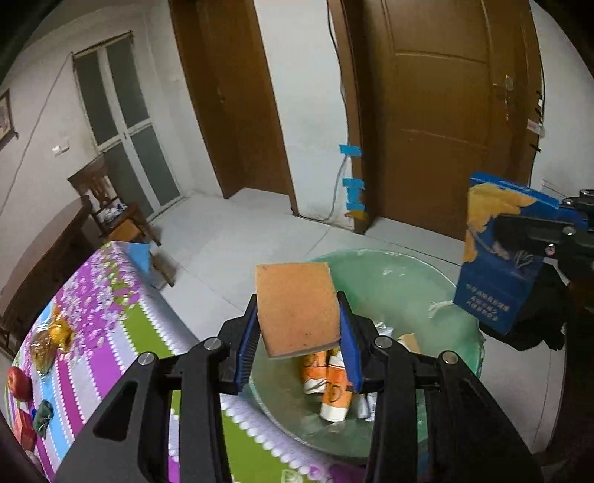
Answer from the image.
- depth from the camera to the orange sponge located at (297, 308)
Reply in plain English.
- Around 0.3 feet.
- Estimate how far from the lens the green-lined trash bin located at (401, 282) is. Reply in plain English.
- It's about 0.9 feet away.
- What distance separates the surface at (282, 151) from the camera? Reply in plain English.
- Around 4.4 feet.
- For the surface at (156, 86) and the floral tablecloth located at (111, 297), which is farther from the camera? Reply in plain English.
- The surface at (156, 86) is more distant.
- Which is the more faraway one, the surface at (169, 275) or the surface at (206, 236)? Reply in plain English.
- My answer is the surface at (206, 236).
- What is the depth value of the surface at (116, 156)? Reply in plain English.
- Estimated at 5.1 feet.
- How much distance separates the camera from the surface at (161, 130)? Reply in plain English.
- That's 5.9 feet.
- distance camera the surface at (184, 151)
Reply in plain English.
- The camera is 6.7 feet from the surface at (184, 151).
